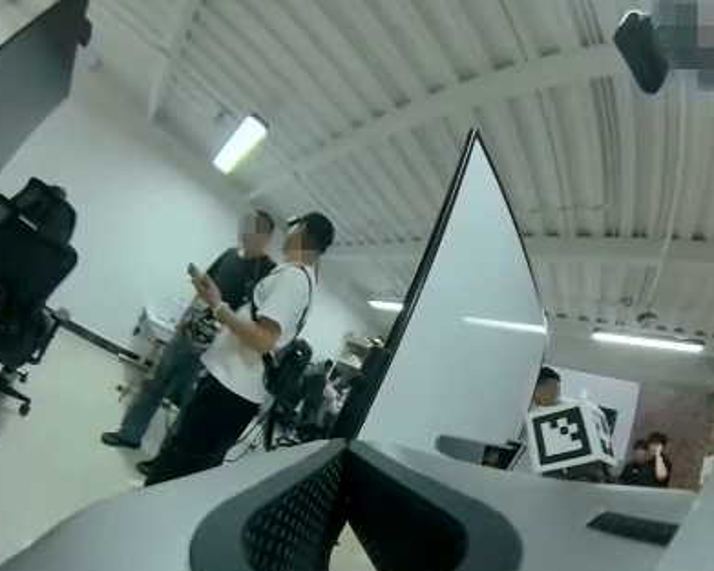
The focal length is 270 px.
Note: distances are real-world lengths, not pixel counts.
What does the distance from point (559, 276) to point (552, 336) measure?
164.7 cm

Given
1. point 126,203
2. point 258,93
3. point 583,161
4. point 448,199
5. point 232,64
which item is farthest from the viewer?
point 126,203

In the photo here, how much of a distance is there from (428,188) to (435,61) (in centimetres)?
122.3

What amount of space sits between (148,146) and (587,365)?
665.0cm

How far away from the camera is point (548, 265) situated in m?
2.621

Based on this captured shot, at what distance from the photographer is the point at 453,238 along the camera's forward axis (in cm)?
52.4

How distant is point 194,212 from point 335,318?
8.855ft

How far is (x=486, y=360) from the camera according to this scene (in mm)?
688

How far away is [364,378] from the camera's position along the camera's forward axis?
0.383 metres

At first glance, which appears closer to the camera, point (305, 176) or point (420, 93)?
point (420, 93)

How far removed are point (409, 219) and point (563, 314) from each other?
244.5 centimetres

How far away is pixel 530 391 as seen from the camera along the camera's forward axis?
44.56 inches

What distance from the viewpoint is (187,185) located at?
3151 millimetres

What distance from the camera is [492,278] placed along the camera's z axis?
67.4 centimetres

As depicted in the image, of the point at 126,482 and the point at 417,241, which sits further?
the point at 417,241

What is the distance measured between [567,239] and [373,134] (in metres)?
1.989

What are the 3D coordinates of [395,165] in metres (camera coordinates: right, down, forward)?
(0.362, -1.142, 2.496)

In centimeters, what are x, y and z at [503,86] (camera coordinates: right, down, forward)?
(84.8, -117.1, 132.3)

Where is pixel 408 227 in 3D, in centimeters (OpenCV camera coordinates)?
(61.7, -71.2, 328.6)

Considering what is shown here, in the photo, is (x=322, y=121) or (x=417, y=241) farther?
(x=417, y=241)

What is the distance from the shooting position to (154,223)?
2.888 meters

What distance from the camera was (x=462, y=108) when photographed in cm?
154.8

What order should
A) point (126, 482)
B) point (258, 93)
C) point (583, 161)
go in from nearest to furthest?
point (126, 482) → point (583, 161) → point (258, 93)
